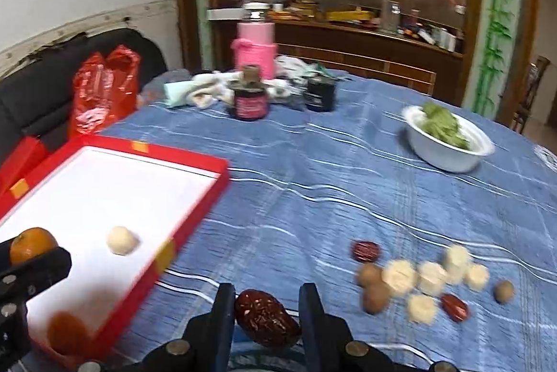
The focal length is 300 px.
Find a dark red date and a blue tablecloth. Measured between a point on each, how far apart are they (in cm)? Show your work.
Dark red date: pixel (266, 319), depth ≈ 11.3 cm
Blue tablecloth: pixel (364, 190), depth ≈ 32.1 cm
Gap in the image plane ≈ 13.3 cm
Depth gap = 32.1 − 11.3 = 20.8 cm
Straight-line distance = √(gap in the image plane² + depth gap²) = √(13.3² + 20.8²) = 24.7 cm
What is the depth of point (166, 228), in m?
0.28
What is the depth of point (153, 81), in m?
1.13
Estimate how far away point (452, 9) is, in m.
0.82
